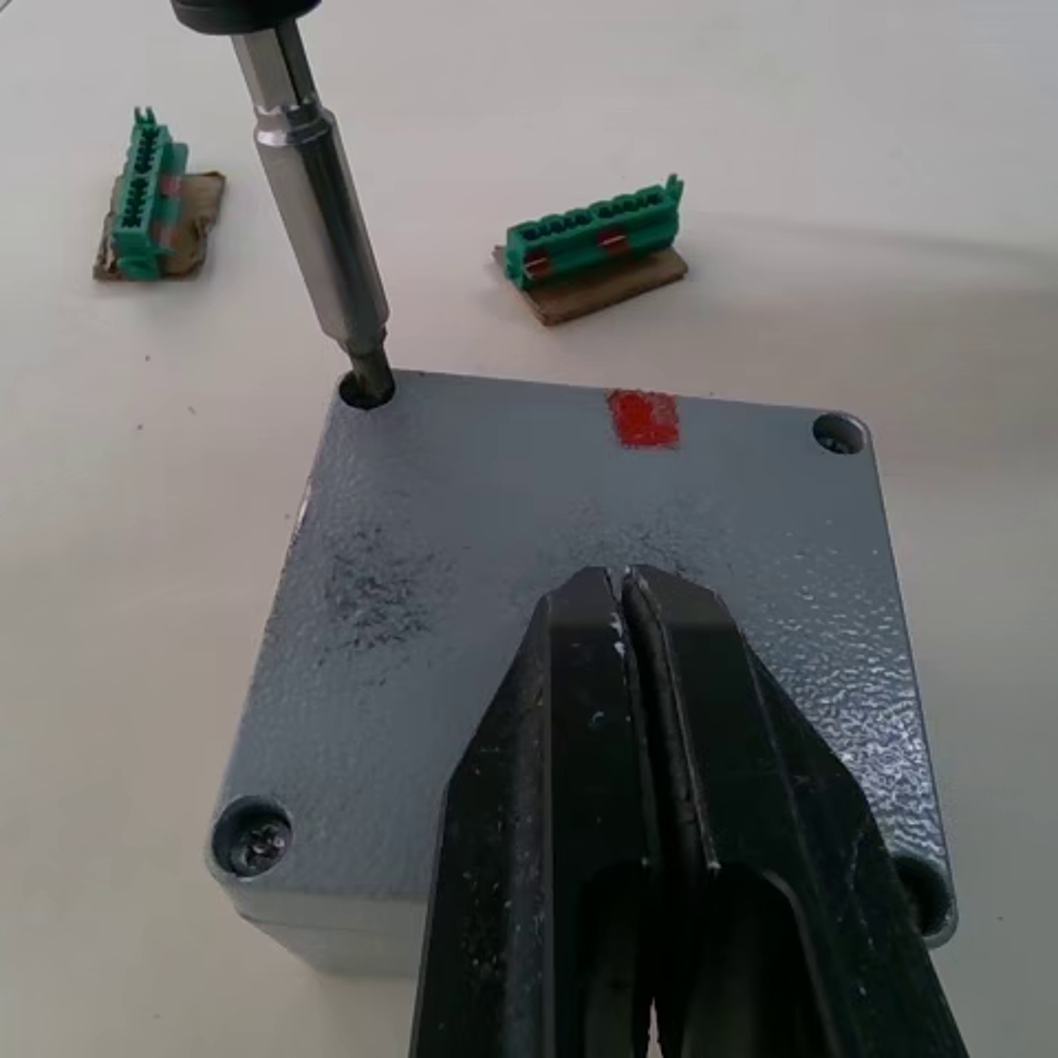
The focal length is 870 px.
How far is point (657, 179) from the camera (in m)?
0.220
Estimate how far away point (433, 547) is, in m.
0.097
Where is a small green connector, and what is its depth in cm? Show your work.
Position in the image: (638, 221)
Endpoints: (504, 264), (677, 209)
Size in pixels = √((677 - 504)² + (264 - 209)²) = 182 px
True size ≈ 4.1 cm
Distance = focal length · true size / size in pixels = 870 · 4.1 / 182 = 19.6 cm
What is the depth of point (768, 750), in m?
0.065
